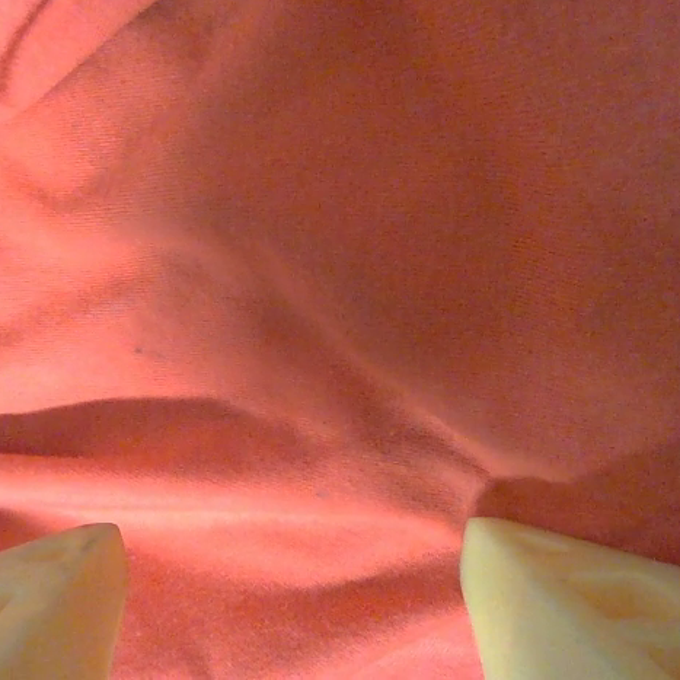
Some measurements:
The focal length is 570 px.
Where do I need to move, side to side and up and down, to be pointing at the orange cloth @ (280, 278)? Give it in cm. -> Move 0.2 centimetres left and 3.7 centimetres up to align with the orange cloth.
